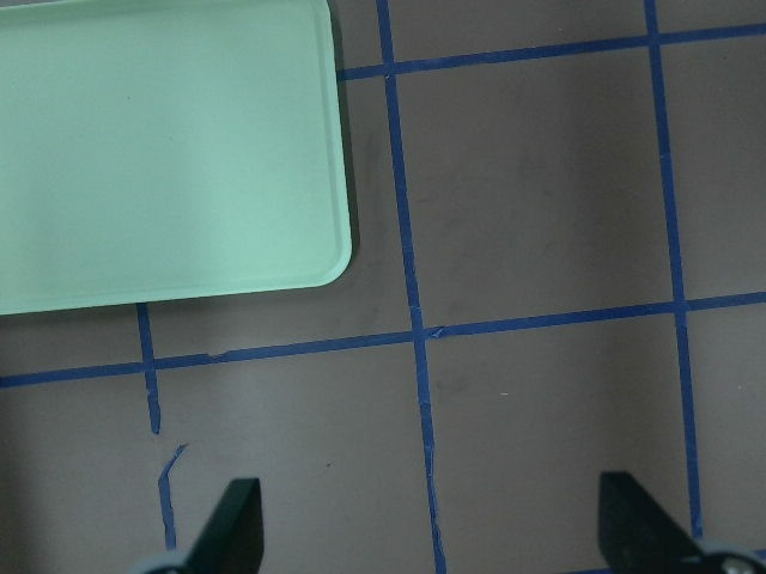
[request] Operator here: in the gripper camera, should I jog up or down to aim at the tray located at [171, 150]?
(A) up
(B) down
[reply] (A) up
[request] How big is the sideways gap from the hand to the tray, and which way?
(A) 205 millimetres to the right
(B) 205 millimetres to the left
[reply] (B) 205 millimetres to the left
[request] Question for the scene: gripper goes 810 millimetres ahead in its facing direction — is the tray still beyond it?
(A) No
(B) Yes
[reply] (A) No
